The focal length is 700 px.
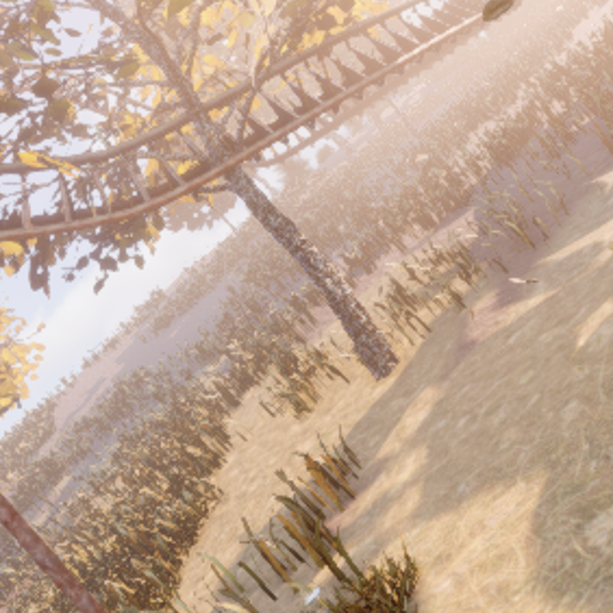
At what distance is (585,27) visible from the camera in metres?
35.0

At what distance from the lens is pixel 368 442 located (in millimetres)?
14636

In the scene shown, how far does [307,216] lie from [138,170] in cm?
3132

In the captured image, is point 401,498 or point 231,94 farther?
point 231,94

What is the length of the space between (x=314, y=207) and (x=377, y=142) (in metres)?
13.7

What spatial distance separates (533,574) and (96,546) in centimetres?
2071

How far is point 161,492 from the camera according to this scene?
2535cm

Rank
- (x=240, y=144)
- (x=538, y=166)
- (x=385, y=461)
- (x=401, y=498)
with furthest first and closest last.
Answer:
(x=538, y=166) > (x=240, y=144) > (x=385, y=461) > (x=401, y=498)

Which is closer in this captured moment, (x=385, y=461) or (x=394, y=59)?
(x=385, y=461)

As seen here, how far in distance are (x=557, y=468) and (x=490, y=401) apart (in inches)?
143

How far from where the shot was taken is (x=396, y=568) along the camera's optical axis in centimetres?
738

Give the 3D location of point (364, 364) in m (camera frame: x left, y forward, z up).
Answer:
(-1.59, 18.13, -1.43)

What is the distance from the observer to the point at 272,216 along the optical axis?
1756cm

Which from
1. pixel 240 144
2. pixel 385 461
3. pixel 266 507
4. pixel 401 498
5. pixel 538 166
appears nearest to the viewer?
pixel 401 498

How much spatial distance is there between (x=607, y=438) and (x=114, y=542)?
19369mm

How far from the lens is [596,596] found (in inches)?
199

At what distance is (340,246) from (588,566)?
3241 cm

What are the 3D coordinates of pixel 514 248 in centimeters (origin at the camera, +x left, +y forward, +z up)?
(-532, 1708, 149)

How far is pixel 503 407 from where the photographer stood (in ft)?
32.4

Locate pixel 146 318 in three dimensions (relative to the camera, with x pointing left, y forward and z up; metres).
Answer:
(14.50, 67.35, -0.83)

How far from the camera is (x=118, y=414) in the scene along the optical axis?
43424 millimetres

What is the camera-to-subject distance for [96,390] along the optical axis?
57055 mm

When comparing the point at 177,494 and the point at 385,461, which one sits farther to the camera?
the point at 177,494
